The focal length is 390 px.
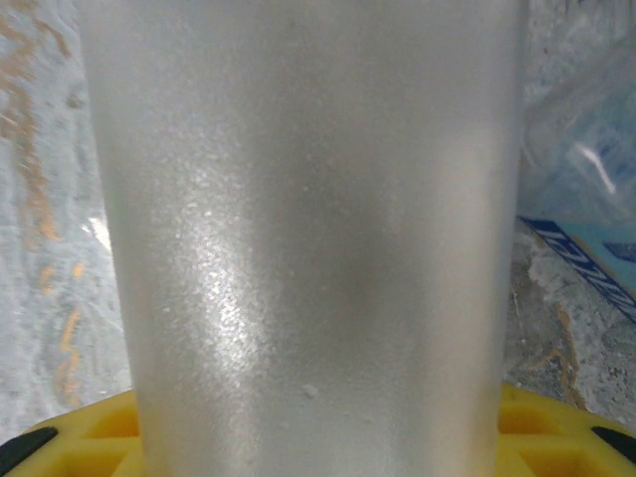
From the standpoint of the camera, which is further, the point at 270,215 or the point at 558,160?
the point at 558,160

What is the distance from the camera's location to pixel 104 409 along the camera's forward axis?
0.070m

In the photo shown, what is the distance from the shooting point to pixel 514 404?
69mm

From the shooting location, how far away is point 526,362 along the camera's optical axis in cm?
11.2

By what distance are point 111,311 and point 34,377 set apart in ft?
0.103

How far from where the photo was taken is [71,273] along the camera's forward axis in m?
0.109

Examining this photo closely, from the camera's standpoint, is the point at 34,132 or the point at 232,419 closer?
the point at 232,419

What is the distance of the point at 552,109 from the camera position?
0.101 m

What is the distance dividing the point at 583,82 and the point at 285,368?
106 millimetres

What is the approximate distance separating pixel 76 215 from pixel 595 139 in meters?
0.143

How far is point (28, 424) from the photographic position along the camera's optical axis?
11.5 centimetres

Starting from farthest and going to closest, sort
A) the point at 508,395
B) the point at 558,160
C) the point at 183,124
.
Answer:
the point at 558,160 > the point at 508,395 > the point at 183,124

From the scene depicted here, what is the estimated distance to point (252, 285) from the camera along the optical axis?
49mm

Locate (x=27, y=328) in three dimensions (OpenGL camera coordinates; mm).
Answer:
(-84, -26, -111)

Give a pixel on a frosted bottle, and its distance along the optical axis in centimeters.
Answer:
(308, 238), 4.9 centimeters

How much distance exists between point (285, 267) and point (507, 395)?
2.12 inches

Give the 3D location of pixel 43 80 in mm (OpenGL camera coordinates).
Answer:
(-73, 42, -102)

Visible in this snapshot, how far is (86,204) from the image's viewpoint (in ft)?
0.348
